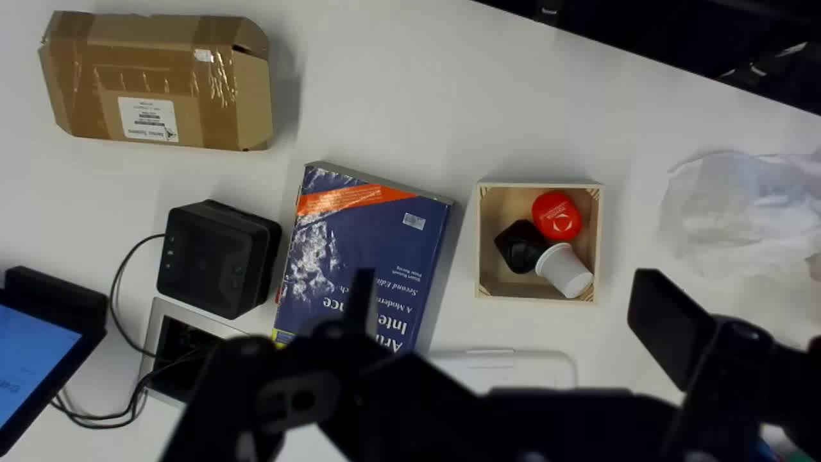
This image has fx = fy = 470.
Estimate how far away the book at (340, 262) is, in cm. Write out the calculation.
Actual span ≈ 18.2 cm
Opposite edges: (288, 250), (430, 284)
Span in pixels = √((430 − 288)² + (284 − 250)²) = 146 px
Depth = focal length × actual span / span in pixels = 470 × 18.2 / 146 = 58.6 cm
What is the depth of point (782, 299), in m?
0.533
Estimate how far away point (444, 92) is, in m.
0.556
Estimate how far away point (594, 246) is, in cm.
50.1
